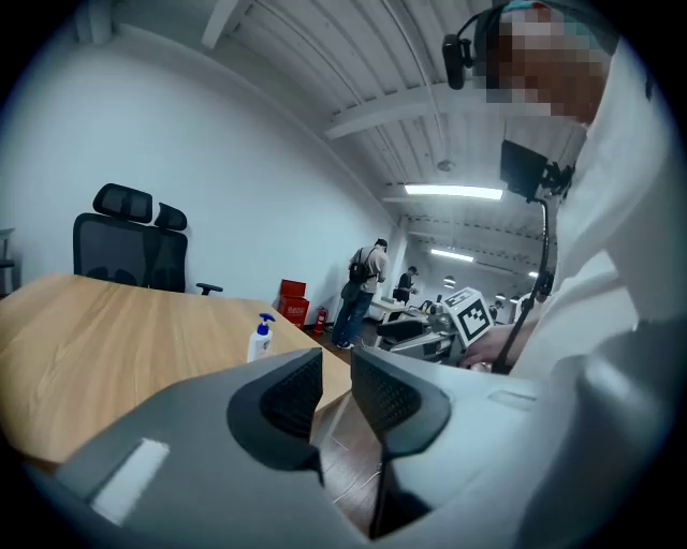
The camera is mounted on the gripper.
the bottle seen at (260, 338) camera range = 0.277 m
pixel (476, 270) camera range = 3.442 m
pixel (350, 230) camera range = 2.181 m
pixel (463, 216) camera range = 2.475 m
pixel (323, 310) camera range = 2.000 m
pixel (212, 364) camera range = 0.291 m
